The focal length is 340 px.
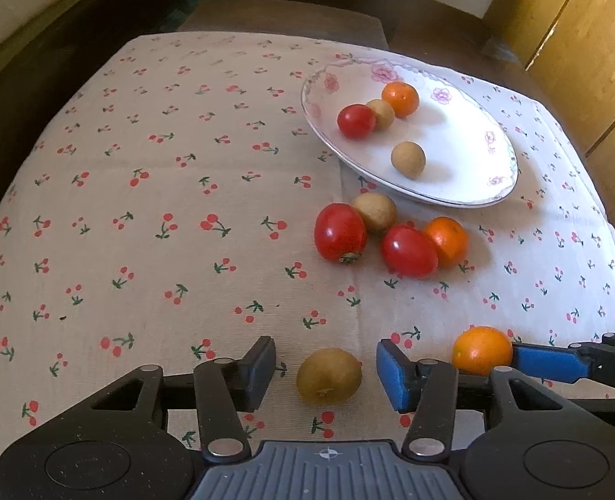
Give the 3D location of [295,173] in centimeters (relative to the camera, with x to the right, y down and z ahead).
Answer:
(-0.8, -5.2, 23.2)

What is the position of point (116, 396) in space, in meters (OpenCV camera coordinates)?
(-0.052, 0.038, 0.076)

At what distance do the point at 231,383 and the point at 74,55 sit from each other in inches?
15.15

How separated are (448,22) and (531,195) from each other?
46.88 inches

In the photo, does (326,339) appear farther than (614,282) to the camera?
No

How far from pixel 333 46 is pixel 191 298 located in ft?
1.04

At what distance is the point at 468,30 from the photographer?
1057 millimetres

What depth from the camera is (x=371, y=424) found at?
15.8 centimetres

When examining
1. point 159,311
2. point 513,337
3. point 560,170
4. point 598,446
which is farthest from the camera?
point 560,170

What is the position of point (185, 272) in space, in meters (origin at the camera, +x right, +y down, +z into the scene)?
(-0.068, 0.012, 0.182)

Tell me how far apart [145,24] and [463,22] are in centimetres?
118.8

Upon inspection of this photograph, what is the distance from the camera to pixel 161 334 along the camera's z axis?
0.16 meters

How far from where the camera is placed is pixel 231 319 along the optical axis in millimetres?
174

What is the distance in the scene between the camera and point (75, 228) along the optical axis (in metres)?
0.18

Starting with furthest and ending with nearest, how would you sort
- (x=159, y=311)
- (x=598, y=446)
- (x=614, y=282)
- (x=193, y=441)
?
(x=614, y=282)
(x=159, y=311)
(x=193, y=441)
(x=598, y=446)

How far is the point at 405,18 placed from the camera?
1.04 meters

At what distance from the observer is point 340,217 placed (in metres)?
0.19

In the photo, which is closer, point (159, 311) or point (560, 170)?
point (159, 311)

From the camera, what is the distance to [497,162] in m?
0.25

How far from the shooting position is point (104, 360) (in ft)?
0.49

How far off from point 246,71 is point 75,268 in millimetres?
234

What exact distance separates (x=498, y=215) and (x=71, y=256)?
309 mm

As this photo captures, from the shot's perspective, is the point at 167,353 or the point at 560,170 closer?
the point at 167,353
